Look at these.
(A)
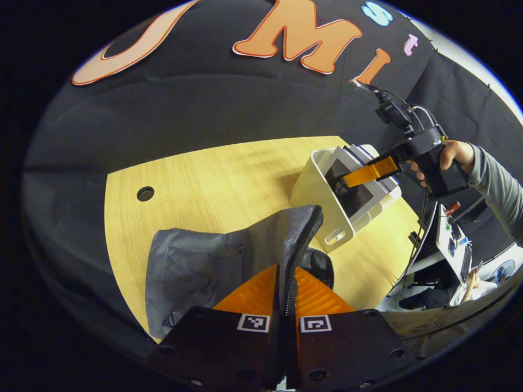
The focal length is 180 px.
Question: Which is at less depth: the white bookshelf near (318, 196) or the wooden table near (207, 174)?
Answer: The white bookshelf.

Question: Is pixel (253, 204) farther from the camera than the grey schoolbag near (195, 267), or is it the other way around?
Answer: Pixel (253, 204).

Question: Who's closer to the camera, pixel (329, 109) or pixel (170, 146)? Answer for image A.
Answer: Pixel (170, 146).

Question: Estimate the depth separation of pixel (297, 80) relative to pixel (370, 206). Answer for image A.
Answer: Roughly 13.1 centimetres.

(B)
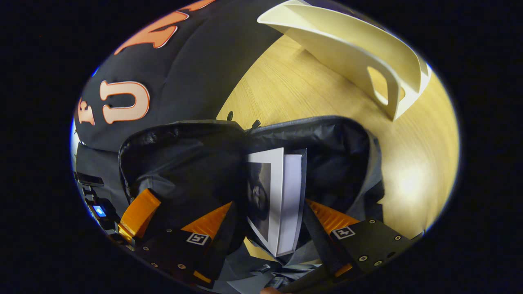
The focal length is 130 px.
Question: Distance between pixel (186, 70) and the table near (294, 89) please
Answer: Roughly 41.5 centimetres.

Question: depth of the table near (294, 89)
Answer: Roughly 27.2 centimetres.

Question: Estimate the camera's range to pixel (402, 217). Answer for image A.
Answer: Roughly 60.9 centimetres.

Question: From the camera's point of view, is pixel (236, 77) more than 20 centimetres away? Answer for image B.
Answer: Yes.

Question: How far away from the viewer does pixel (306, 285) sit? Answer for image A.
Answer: Roughly 9.9 centimetres.

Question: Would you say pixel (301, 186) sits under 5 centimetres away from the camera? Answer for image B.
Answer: No.

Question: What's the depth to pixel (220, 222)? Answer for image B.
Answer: Roughly 9.8 centimetres.

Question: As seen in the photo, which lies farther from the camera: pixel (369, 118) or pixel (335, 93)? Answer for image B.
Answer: Pixel (335, 93).

